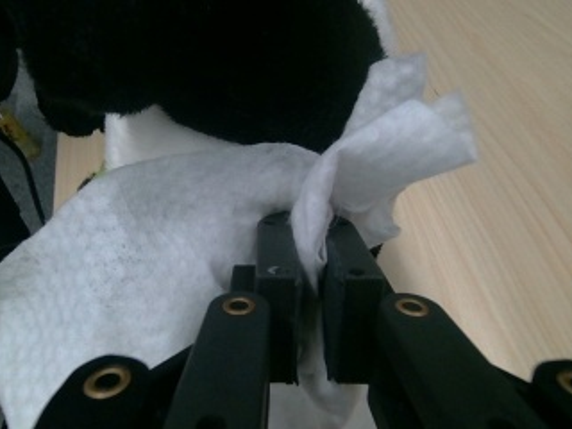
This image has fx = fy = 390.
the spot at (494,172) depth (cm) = 32
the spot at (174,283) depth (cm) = 11
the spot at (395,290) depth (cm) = 27
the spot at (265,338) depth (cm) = 6
